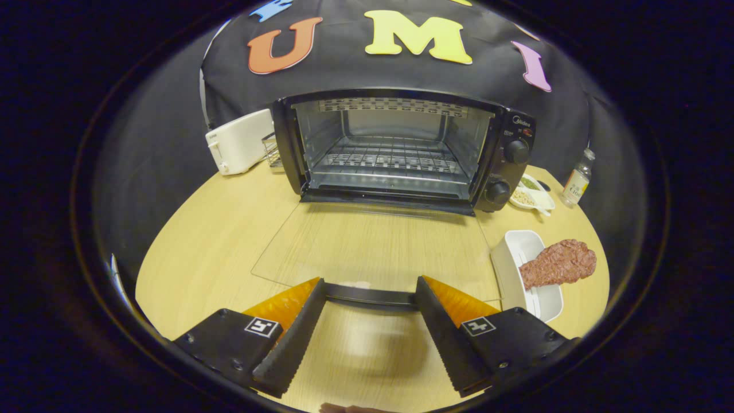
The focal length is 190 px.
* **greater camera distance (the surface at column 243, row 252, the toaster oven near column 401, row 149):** toaster oven near column 401, row 149
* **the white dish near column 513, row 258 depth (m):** 0.156
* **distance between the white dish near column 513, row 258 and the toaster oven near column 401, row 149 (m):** 0.328
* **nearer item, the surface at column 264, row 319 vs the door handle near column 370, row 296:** surface at column 264, row 319
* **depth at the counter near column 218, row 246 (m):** 0.224
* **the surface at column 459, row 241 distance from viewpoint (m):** 0.244
